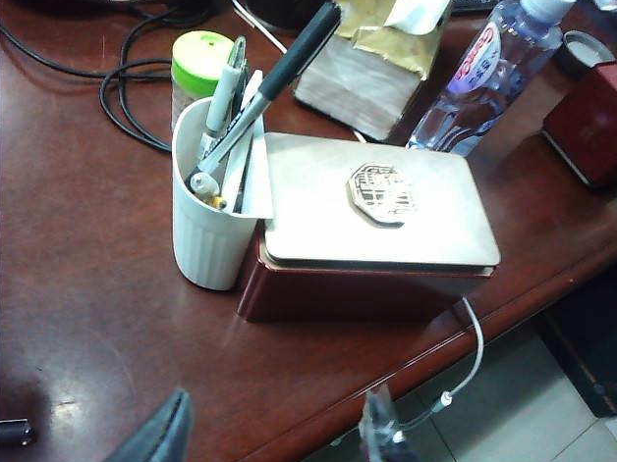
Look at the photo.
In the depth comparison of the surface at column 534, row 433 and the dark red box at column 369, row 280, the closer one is the dark red box at column 369, row 280.
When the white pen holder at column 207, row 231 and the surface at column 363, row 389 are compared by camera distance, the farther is the surface at column 363, row 389.
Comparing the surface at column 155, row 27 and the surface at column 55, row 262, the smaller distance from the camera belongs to the surface at column 55, row 262.
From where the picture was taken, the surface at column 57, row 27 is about 40.4 cm away.
